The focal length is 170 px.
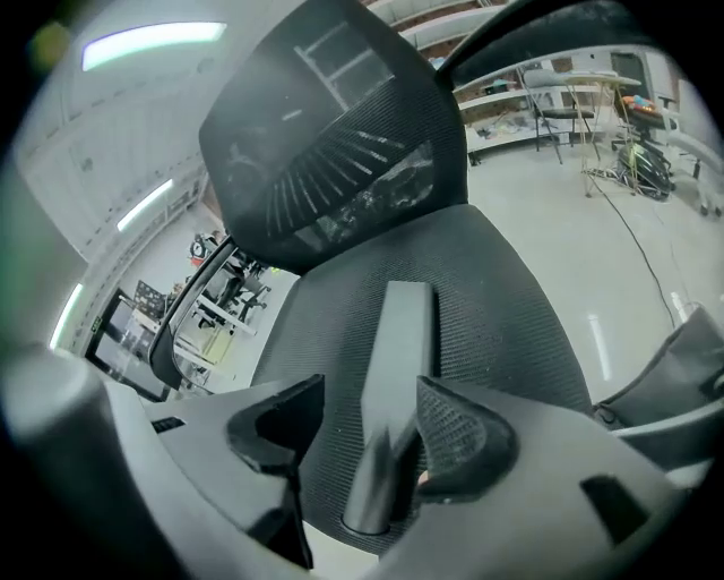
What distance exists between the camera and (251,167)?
265mm

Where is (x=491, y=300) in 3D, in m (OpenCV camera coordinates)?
(0.124, 0.006, 0.150)

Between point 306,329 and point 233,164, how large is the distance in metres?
0.393

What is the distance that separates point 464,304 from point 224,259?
1.543 feet

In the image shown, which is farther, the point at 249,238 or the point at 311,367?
the point at 249,238

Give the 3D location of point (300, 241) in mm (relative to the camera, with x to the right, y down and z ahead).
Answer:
(-148, -117, 359)

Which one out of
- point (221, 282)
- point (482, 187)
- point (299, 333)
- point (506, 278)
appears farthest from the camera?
point (221, 282)

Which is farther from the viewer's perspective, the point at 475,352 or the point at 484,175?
the point at 484,175

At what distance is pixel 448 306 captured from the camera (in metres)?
0.175

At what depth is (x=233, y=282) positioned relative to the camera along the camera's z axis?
172.7 cm

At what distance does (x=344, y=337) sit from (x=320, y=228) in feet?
0.745

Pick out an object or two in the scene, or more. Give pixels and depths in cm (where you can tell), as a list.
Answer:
- black nozzle (398, 352)
- chair seat (509, 307): 13.6 cm

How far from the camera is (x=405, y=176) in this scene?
0.759ft

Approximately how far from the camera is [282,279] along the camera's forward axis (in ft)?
7.366

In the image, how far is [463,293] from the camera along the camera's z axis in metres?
0.173

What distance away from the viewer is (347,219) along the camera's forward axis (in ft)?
1.037

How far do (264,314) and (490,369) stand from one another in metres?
2.233

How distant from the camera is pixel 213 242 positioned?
1.648 meters
